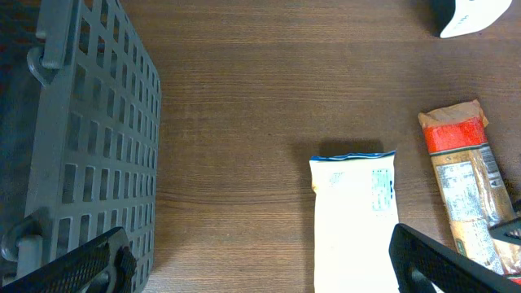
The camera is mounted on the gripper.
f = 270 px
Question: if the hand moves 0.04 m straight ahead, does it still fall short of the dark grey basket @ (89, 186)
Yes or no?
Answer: yes

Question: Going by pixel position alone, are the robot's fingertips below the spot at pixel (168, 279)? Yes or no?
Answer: no

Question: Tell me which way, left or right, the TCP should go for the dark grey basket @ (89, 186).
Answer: left

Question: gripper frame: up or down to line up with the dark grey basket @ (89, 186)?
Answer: down

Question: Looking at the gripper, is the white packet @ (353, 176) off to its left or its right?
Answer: right

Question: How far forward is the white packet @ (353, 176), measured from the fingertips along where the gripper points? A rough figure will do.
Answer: 26 cm

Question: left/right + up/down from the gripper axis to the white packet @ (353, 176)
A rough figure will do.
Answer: 13 cm right; 13 cm down

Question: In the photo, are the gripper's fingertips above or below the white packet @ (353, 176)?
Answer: below

